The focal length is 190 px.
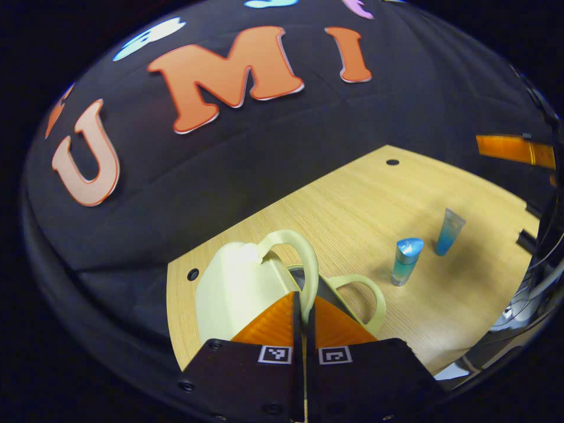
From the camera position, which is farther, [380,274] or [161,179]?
[161,179]

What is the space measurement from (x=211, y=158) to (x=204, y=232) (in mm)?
274

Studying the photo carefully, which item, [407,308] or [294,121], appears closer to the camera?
[407,308]

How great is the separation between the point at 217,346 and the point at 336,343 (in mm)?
60

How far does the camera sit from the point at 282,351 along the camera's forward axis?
0.06 meters

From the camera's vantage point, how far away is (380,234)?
1.293 ft

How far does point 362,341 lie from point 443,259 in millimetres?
335

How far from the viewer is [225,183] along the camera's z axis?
532 millimetres

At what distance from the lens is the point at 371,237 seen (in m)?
0.40

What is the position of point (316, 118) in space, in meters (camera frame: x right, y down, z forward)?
(0.102, -0.331, 0.517)

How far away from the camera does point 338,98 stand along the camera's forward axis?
47.6cm

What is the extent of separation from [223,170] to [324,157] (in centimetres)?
32.9

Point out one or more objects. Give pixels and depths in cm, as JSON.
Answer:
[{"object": "lid handle", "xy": [312, 272], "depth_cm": 11.8}]

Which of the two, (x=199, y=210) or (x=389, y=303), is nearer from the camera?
(x=389, y=303)

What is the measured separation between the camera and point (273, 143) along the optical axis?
0.51 meters

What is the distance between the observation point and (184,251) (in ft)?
1.94

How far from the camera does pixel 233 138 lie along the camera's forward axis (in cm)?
47.1

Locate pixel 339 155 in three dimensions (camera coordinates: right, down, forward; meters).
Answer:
(0.202, -0.229, 0.619)
